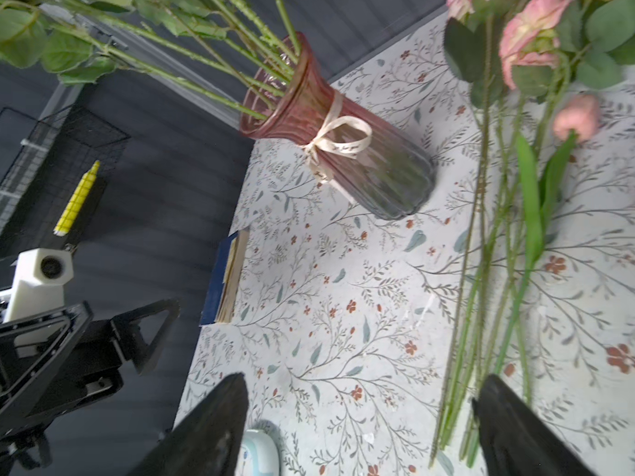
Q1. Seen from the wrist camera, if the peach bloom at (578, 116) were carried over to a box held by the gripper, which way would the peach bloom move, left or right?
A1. Left.

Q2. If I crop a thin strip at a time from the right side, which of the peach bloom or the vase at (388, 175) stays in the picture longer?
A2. The vase.

